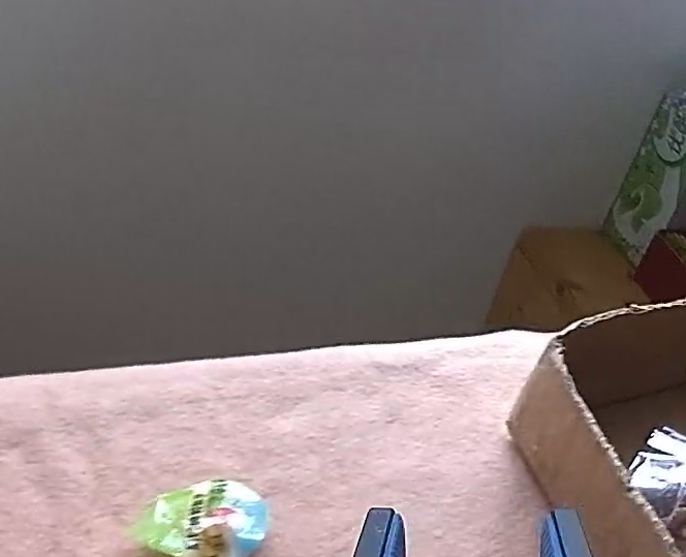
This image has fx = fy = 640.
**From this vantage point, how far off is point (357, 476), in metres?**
It's roughly 0.258 metres from the lens.

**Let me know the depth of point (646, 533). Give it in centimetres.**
Depth: 18.4 centimetres.

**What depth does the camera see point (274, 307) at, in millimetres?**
About 864 millimetres from the camera.

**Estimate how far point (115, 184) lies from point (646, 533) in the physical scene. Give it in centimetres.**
They're about 64.1 centimetres apart.

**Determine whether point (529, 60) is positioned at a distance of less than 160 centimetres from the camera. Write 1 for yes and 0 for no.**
1

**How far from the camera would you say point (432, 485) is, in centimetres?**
The depth is 25.9 centimetres.

